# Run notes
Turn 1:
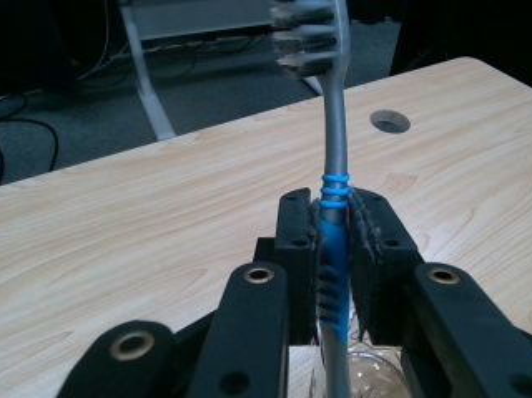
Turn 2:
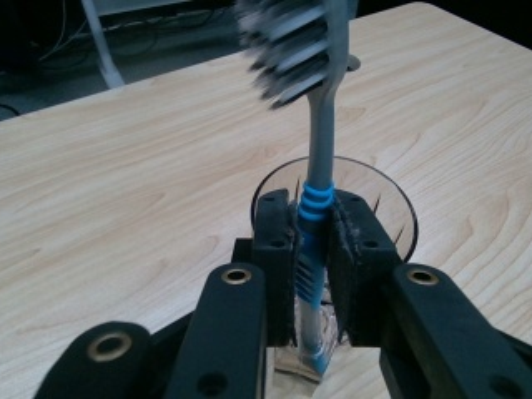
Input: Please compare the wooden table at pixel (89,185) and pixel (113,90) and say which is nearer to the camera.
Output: The wooden table at pixel (89,185).
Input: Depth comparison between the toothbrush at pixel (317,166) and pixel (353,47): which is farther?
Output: Pixel (353,47).
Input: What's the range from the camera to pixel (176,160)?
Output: 33 cm.
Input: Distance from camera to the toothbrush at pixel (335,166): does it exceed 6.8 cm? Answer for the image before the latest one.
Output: Yes.
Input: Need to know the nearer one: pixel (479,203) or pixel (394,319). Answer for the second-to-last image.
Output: Pixel (394,319).
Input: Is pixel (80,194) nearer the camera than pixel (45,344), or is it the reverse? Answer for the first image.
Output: Pixel (45,344).
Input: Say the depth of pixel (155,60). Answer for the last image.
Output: 164 cm.
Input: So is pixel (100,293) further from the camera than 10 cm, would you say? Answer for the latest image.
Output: Yes.
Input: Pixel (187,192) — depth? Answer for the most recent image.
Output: 31 cm.
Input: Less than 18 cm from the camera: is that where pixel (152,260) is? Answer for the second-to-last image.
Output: No.
